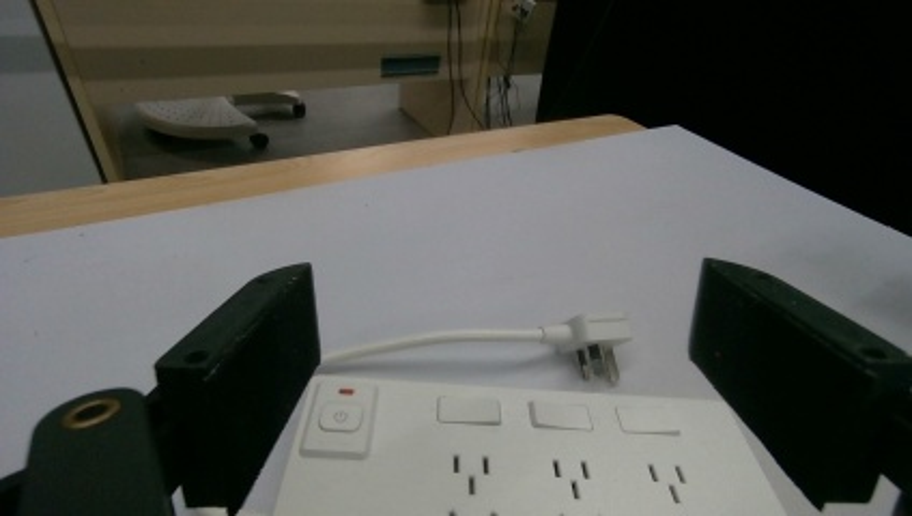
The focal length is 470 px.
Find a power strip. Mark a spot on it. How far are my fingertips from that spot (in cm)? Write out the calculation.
Where the fingertips would meet: pixel (496, 289), depth ≈ 11.4 cm
Power strip: pixel (409, 448), depth ≈ 20.2 cm
Forward = object depth - fingertip depth = 20.2 - 11.4 = 8.8 cm
Right of the fingertips ≈ -3.0 cm
Down from the fingertips ≈ 7.5 cm
Distance = sqrt(forward^2 + right^2 + down^2) = sqrt(8.8^2 + (-3.0)^2 + 7.5^2) = 11.9 cm
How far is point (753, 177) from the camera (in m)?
0.537
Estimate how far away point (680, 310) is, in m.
0.333
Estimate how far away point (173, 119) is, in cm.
160.5
